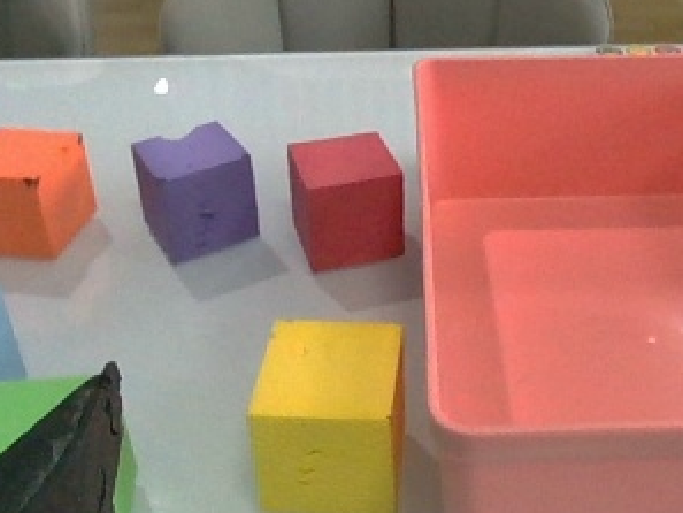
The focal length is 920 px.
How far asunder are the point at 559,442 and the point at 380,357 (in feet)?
0.36

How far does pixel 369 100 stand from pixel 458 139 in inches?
7.68

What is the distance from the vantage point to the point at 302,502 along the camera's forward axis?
412 mm

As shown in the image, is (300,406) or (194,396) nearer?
(300,406)

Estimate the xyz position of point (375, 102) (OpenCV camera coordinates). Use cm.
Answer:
(3.0, -13.2, 77.7)

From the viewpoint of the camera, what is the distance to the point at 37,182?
1.849 feet

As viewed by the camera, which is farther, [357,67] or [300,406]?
[357,67]

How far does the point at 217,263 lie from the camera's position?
1.938 ft

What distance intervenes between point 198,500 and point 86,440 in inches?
13.99

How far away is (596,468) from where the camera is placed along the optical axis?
0.32 metres

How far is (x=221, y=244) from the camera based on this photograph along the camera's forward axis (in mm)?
597

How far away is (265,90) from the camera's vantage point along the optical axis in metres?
0.81

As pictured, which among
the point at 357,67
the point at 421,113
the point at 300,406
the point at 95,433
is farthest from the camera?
the point at 357,67

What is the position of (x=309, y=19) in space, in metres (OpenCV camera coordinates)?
(-0.036, -0.273, 1.038)

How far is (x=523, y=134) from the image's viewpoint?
598mm

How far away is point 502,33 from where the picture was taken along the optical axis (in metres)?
1.00

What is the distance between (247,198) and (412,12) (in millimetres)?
532

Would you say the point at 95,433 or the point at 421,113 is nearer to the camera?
the point at 95,433

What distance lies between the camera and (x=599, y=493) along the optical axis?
13.00 inches

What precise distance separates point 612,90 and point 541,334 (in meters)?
0.18

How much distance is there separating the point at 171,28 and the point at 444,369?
1.921 feet

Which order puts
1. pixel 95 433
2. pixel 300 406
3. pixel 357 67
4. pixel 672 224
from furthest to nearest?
1. pixel 357 67
2. pixel 672 224
3. pixel 300 406
4. pixel 95 433

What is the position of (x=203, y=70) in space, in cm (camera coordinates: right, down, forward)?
(-12.8, -17.4, 85.1)
